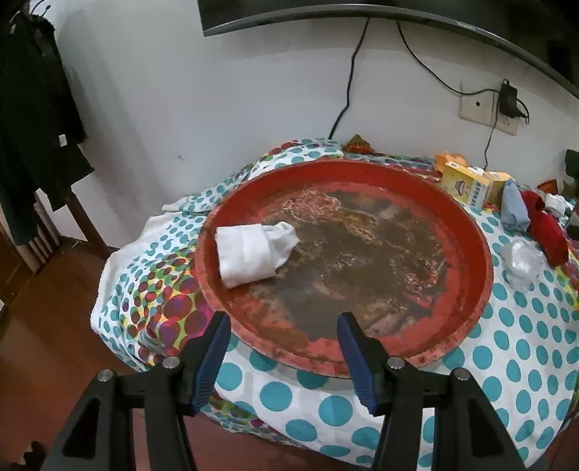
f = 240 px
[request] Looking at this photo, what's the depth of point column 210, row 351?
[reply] 0.081 meters
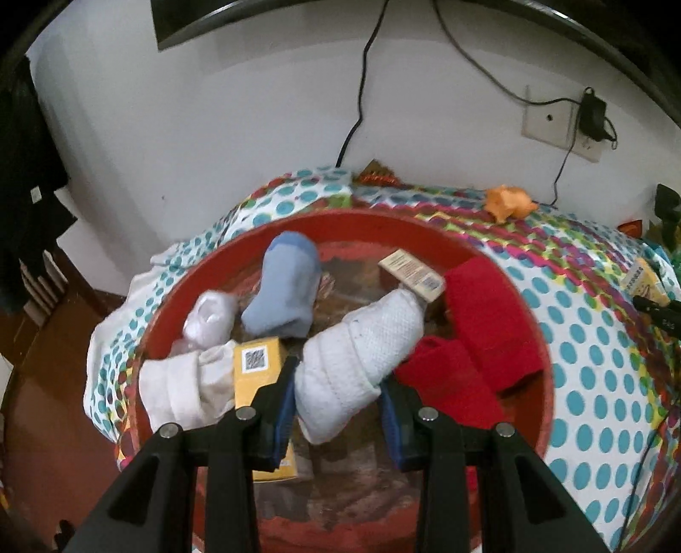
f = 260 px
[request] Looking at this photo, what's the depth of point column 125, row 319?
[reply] 0.441 meters
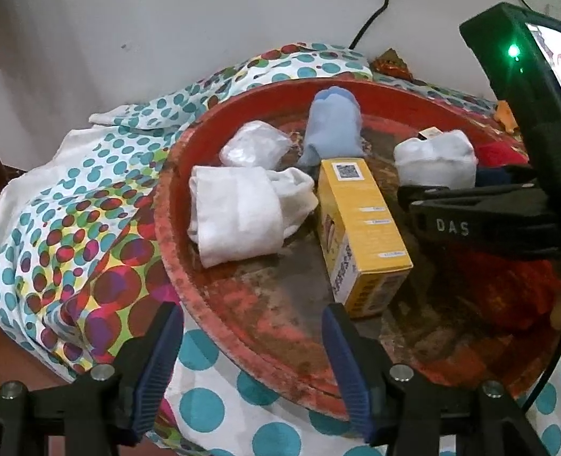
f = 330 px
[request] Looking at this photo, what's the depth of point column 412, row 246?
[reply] 0.228 meters
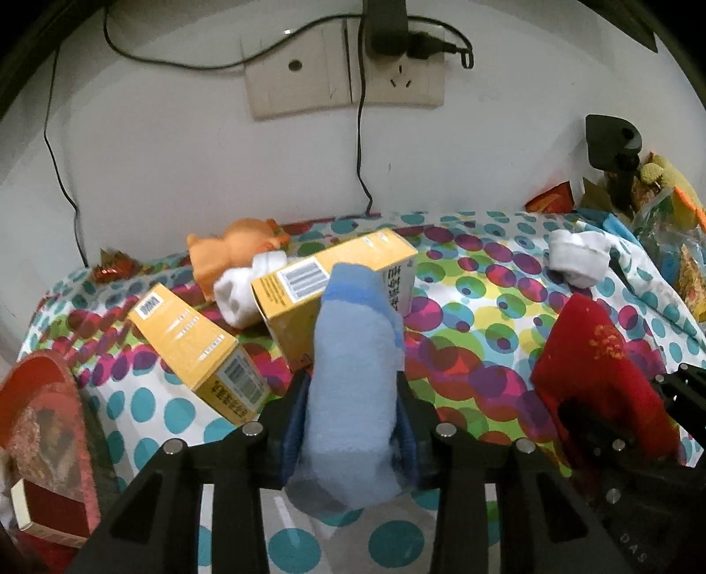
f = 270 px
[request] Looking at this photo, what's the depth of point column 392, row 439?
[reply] 0.083 meters
